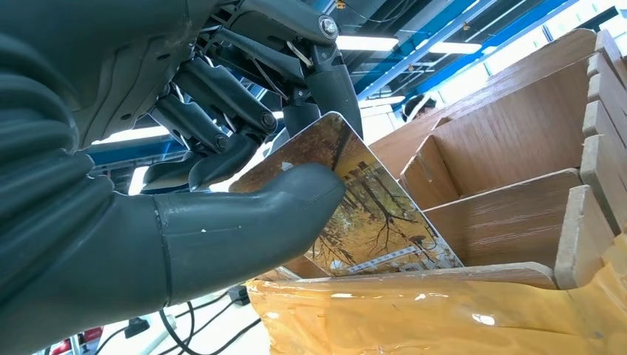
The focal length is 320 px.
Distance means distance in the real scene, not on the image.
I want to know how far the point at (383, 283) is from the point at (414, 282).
13 mm

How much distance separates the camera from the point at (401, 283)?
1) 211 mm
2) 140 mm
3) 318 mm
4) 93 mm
4

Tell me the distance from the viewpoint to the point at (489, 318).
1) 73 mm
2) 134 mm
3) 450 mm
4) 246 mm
1

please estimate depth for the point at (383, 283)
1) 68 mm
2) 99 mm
2

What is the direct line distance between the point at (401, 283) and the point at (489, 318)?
25 mm

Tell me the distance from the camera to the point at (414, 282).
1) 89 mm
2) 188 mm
1

